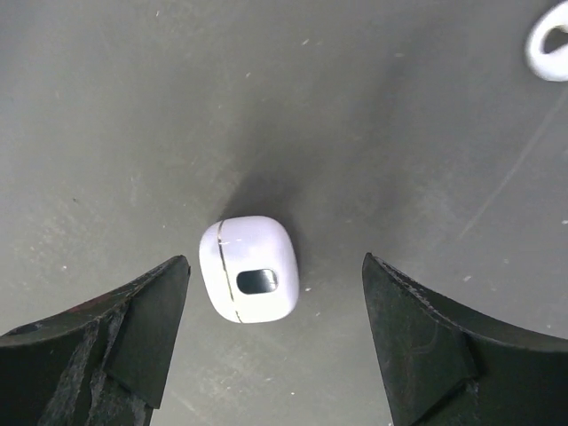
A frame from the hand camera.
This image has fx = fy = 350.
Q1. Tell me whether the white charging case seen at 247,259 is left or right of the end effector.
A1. For the white charging case seen at 247,259, it's left.

